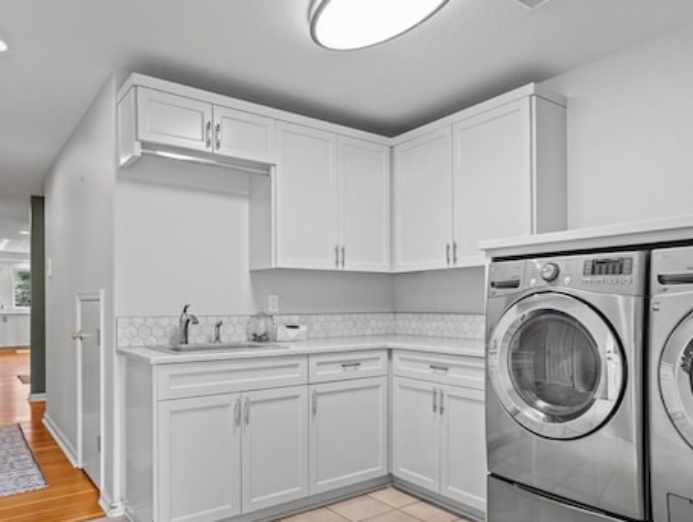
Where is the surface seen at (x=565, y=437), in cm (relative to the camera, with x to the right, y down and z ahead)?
(88, 71, 211)

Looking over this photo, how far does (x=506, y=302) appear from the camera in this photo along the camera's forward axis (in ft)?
7.84

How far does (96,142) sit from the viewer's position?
343 cm

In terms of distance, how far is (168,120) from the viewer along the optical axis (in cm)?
289

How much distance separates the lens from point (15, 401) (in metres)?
6.22

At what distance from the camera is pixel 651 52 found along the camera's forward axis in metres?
2.78

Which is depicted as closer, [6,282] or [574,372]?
[574,372]

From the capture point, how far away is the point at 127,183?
304cm

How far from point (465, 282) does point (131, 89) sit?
2293mm

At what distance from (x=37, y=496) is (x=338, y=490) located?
1.84m

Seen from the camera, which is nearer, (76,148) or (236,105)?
(236,105)

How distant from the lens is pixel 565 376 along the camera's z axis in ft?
7.18

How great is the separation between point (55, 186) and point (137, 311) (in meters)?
2.55

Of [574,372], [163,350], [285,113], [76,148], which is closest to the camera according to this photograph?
[574,372]

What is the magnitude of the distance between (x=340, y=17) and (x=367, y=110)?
57.4 inches

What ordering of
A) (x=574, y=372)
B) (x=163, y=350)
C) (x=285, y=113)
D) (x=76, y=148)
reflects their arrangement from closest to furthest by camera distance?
(x=574, y=372), (x=163, y=350), (x=285, y=113), (x=76, y=148)

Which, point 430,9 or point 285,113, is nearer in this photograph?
point 430,9

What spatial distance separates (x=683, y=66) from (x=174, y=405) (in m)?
2.91

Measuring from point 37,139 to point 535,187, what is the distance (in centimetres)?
380

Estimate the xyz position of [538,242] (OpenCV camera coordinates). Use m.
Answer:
(0.82, -0.07, 2.31)

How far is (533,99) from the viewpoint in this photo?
9.64 feet

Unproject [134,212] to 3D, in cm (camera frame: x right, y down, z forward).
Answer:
(-119, -27, 305)

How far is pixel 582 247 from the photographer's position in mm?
2185
